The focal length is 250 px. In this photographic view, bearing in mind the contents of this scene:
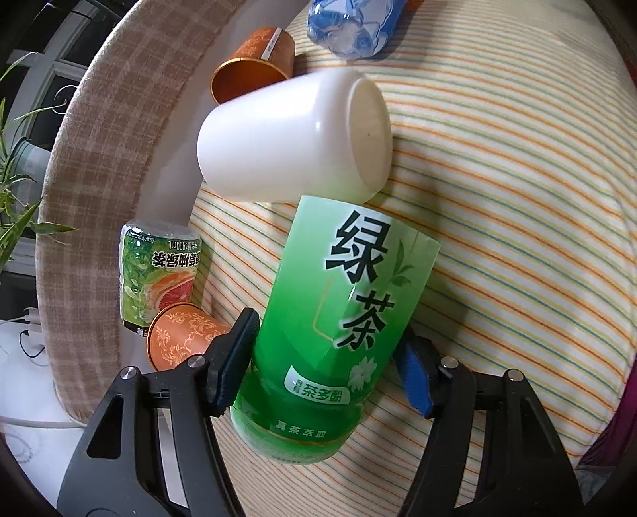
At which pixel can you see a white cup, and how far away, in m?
[295, 139], 0.091 m

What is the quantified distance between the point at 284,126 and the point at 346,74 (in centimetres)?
3.6

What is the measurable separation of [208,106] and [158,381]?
306 millimetres

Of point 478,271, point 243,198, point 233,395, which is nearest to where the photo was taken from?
point 233,395

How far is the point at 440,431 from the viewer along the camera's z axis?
0.046m

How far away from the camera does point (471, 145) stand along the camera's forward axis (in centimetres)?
10.9

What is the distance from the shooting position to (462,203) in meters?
0.111

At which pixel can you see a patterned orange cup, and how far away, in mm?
[179, 334], 144 mm

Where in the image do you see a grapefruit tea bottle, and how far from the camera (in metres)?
(159, 275), 0.171 metres

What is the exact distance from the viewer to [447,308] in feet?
0.359

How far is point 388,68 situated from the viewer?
14.1 centimetres

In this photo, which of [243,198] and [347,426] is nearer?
[347,426]

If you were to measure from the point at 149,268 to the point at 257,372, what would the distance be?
0.142 metres

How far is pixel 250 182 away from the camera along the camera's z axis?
122 millimetres

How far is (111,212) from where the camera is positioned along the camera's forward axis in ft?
0.672

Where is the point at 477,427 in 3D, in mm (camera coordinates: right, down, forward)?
(86, 95, 86)

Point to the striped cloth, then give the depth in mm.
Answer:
[518,239], 93 mm

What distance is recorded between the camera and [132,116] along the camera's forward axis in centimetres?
18.0

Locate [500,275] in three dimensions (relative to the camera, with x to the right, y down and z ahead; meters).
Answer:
(0.089, 0.012, 0.096)

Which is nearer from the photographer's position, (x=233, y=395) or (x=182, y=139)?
(x=233, y=395)

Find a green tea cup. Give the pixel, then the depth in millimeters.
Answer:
(339, 330), 74 millimeters

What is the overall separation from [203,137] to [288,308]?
110 mm
